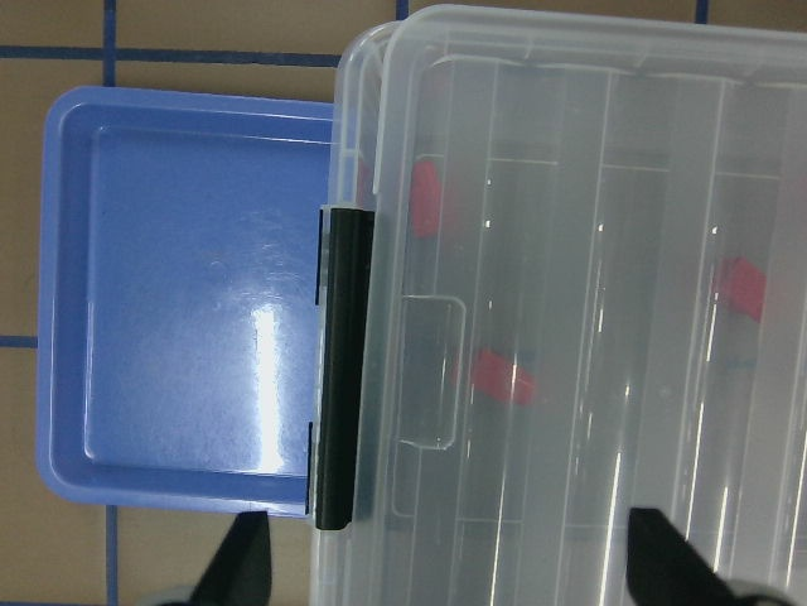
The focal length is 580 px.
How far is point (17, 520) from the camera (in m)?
0.504
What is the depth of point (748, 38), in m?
0.284
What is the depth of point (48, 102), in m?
0.482
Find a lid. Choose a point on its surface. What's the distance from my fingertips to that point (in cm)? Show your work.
Where the fingertips would meet: at (451, 515), depth ≈ 16.0 cm
Lid: at (183, 198), depth ≈ 48.4 cm
Ahead = object depth - fingertip depth = 48.4 - 16.0 = 32.4 cm
Right of the fingertips ≈ -19.9 cm
Down from the fingertips ≈ -14.4 cm
Straight-line distance = √(ahead² + right² + down²) = √(32.4² + (-19.9)² + (-14.4)²) = 40.7 cm
